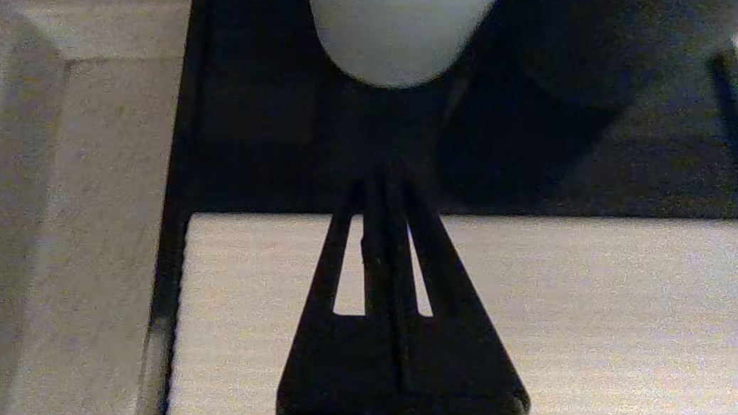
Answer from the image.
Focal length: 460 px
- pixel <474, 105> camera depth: 18.2 centimetres
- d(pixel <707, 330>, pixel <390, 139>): 12.8 centimetres
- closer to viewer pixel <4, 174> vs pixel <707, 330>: Pixel <707, 330>
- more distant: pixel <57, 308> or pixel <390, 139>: Pixel <57, 308>
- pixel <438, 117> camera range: 18.0 centimetres
